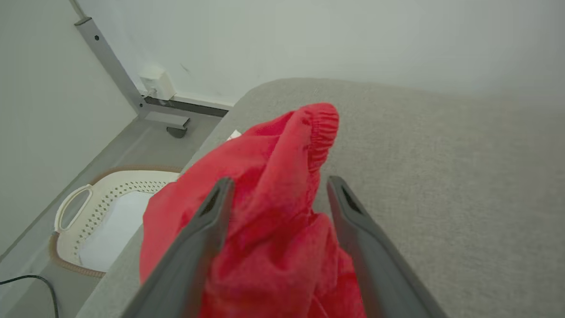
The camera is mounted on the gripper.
<question>What's the as-the-crow-flies distance from the white wall at pixel <304, 26> to the floor at pixel <128, 145>? A rough figure will do.</question>
<answer>0.73 m.</answer>
<question>is the white wall at pixel <304, 26> more distant from the lens than the surface at <166, 22>
(Y/N)</question>
<answer>N.</answer>
<question>The floor at pixel <128, 145> further away than the surface at <375, 129>? (Y/N)</question>
<answer>Y.</answer>
<question>Quick one: depth of the cream basket at pixel <104, 193>? A rough figure will do.</question>
<answer>0.55 m.</answer>
<question>Depth of the surface at <113, 274> from the viewer? A rough figure will do.</question>
<answer>0.19 m.</answer>
<question>Checking: how far is the surface at <149, 41> from my camera right now? A rough figure will do.</question>
<answer>0.70 m.</answer>
